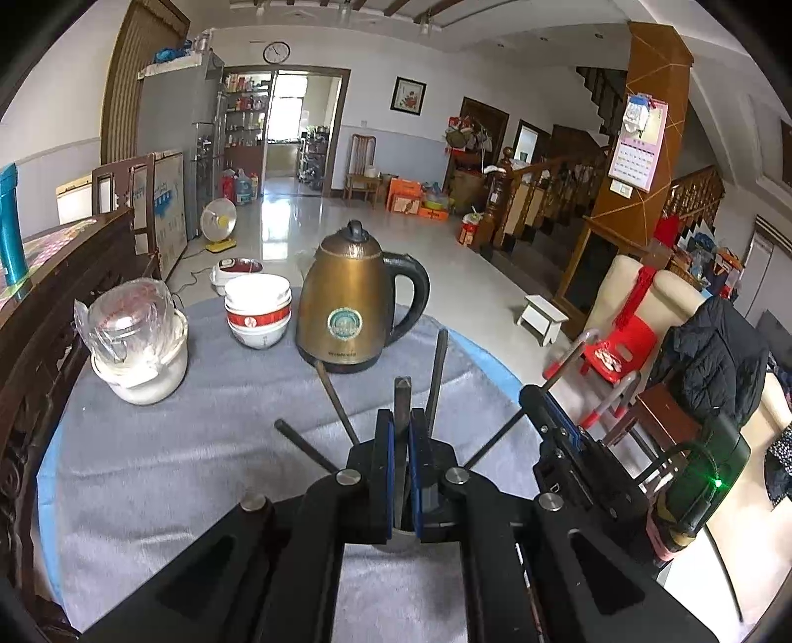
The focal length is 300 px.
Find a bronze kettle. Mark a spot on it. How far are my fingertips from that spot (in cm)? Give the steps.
Where the fingertips would meet: pixel (394, 419), depth ≈ 13.1 cm
Bronze kettle: pixel (347, 307), depth ≈ 43.6 cm
Ahead = object depth - fingertip depth = 43.6 - 13.1 = 30.5 cm
Right of the fingertips ≈ -6.9 cm
Down from the fingertips ≈ -8.2 cm
Total distance = √(ahead² + right² + down²) = √(30.5² + (-6.9)² + (-8.2)²) = 32.3 cm
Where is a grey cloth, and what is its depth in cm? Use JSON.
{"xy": [198, 445], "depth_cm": 33.2}
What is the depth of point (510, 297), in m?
2.402
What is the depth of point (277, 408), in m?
0.416
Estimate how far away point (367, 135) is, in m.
3.656
